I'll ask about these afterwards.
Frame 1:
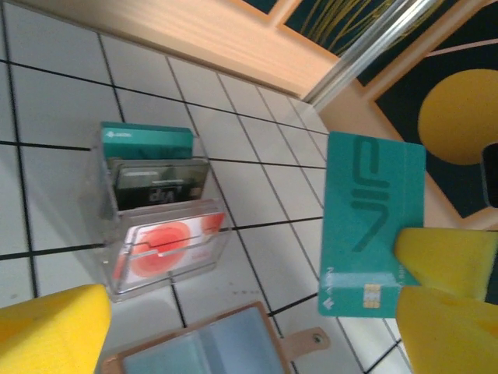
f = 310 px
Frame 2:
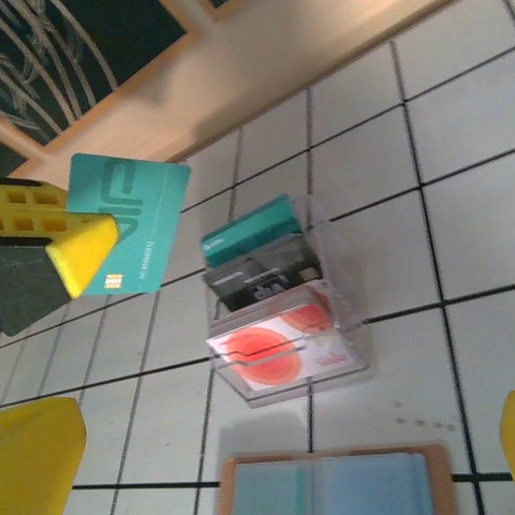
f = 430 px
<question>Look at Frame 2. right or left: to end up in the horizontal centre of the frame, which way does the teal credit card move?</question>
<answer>right</answer>
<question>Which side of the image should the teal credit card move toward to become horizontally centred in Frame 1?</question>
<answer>left</answer>
